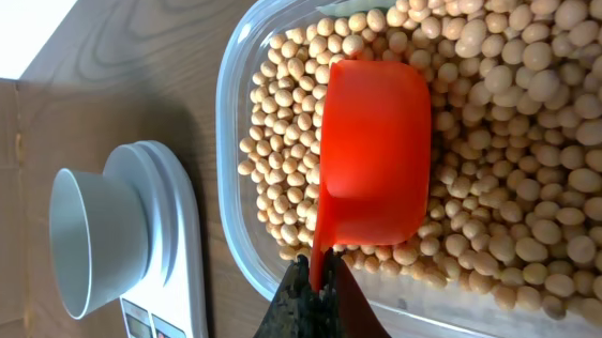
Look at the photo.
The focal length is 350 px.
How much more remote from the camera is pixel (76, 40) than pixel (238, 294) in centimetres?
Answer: about 26.0 centimetres
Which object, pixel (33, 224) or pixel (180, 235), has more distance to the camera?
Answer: pixel (33, 224)
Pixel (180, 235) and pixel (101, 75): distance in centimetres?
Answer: about 30.1 centimetres
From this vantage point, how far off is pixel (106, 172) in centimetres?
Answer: about 34.2 centimetres
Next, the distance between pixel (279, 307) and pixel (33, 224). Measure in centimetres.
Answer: about 96.0 centimetres
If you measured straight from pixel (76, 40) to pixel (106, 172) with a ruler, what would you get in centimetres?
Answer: about 31.4 centimetres
